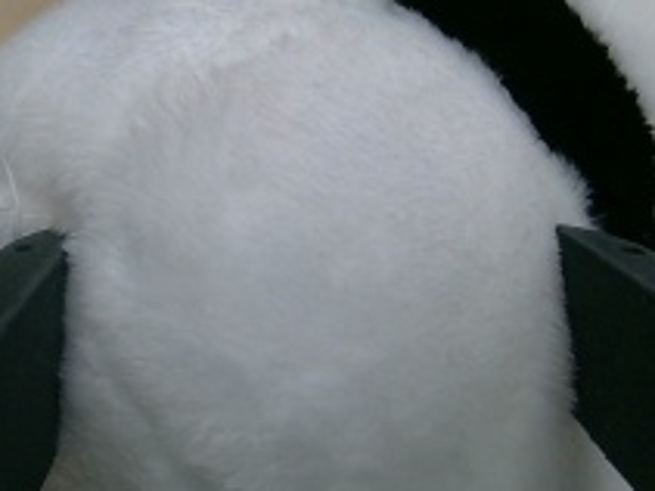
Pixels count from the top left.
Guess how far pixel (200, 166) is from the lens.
7.9 cm
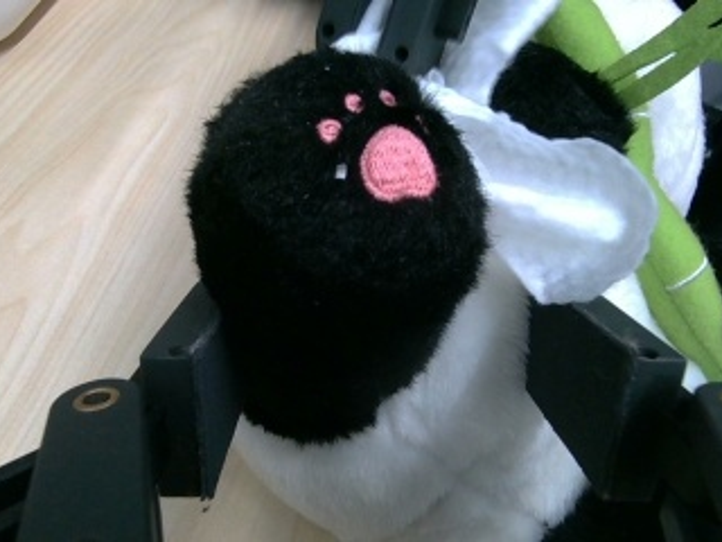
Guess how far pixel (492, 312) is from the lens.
9.8 cm
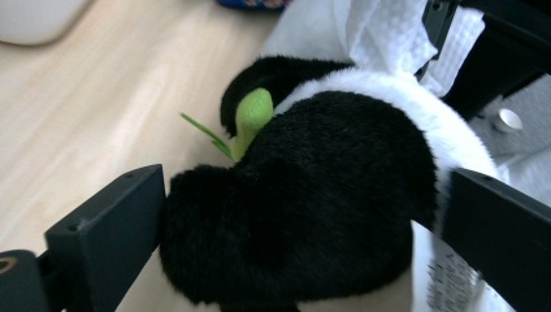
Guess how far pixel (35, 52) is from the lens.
23.4 cm
